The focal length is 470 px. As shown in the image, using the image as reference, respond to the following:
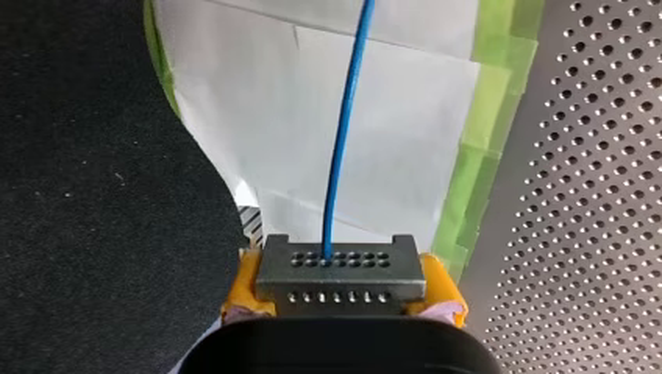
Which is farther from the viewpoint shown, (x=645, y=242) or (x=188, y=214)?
(x=188, y=214)

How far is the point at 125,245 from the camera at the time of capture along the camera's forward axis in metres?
0.557

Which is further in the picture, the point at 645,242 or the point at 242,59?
the point at 242,59

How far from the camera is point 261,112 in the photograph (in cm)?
57.8

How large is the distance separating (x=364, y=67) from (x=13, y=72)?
0.351 meters

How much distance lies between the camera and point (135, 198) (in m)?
0.574

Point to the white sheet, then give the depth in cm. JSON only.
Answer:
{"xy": [313, 117], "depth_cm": 54.5}

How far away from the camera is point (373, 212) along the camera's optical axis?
0.577 meters

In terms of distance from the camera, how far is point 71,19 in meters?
0.506

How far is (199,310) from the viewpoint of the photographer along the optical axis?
0.683 metres

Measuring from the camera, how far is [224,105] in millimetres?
598

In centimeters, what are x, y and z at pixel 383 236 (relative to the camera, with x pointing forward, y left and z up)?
(59.0, -6.3, -4.5)

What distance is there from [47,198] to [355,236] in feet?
1.158

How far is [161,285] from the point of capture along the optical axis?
1.971ft

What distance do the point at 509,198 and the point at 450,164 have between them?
0.068 meters

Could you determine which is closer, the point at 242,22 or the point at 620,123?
the point at 620,123

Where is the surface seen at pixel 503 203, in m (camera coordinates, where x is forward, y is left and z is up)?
(0.481, -0.174, -0.003)

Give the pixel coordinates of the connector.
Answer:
[339, 267]

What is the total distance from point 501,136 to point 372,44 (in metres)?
0.152
